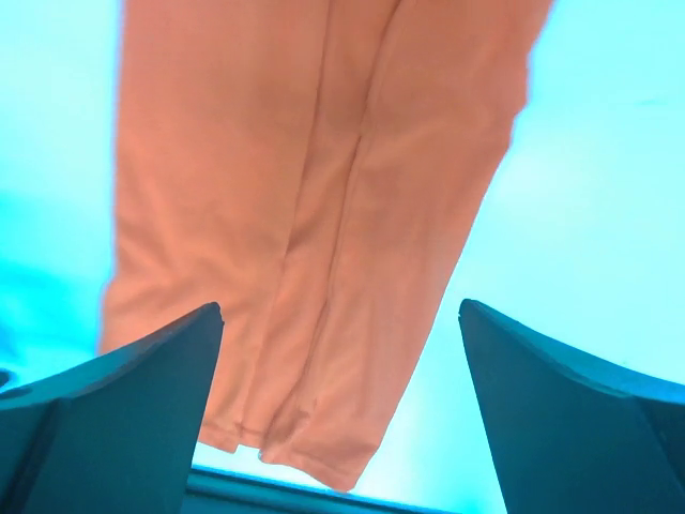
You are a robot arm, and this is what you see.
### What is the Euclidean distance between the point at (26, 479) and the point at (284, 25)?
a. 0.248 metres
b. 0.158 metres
a

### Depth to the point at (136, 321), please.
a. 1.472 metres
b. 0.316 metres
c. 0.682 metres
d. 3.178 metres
b

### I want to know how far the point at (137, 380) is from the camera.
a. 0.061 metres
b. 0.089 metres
b

